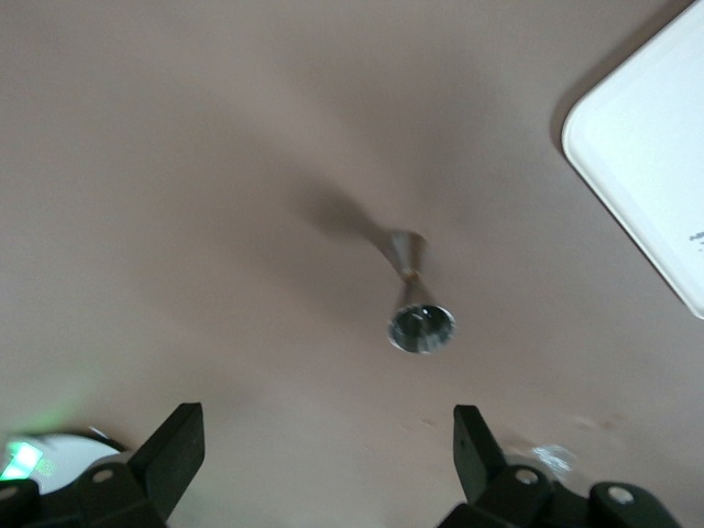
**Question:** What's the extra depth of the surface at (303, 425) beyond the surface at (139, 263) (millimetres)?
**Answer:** 146mm

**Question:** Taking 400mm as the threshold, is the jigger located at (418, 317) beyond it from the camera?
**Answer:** no

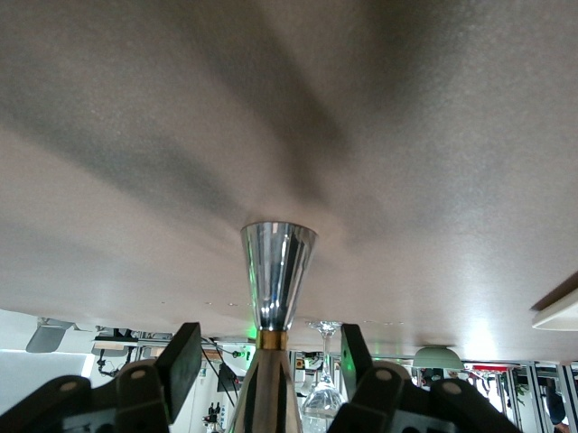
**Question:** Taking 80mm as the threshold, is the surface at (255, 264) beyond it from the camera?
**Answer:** yes

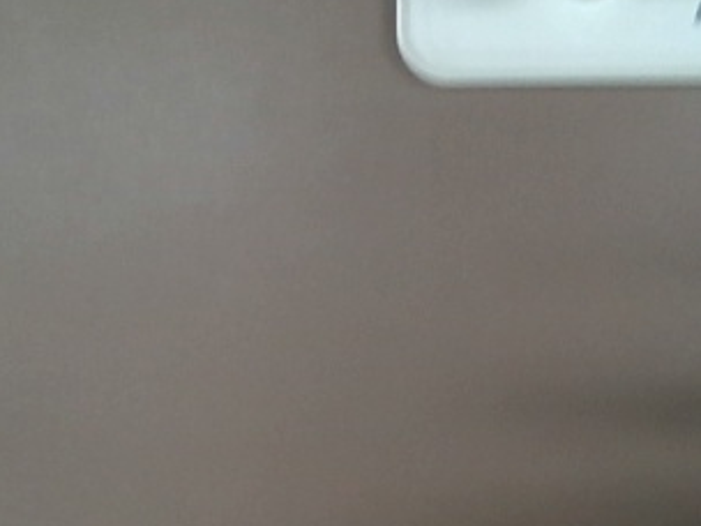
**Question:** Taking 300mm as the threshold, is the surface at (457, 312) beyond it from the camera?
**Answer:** yes

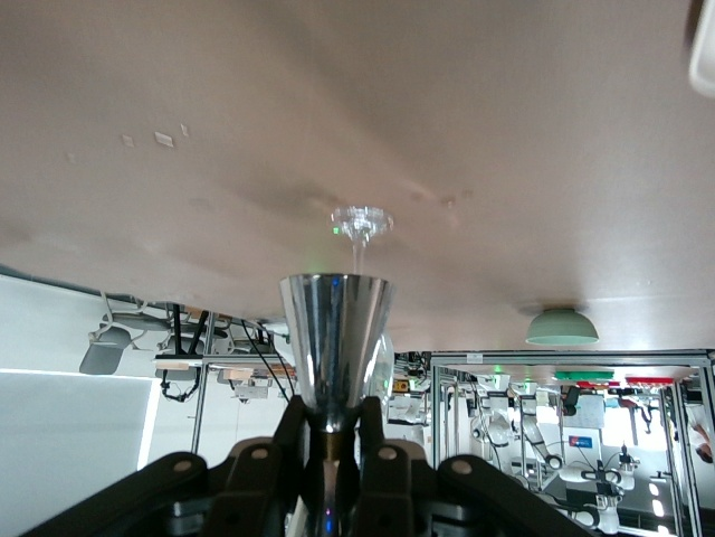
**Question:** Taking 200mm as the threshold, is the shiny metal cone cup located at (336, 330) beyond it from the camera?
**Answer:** no

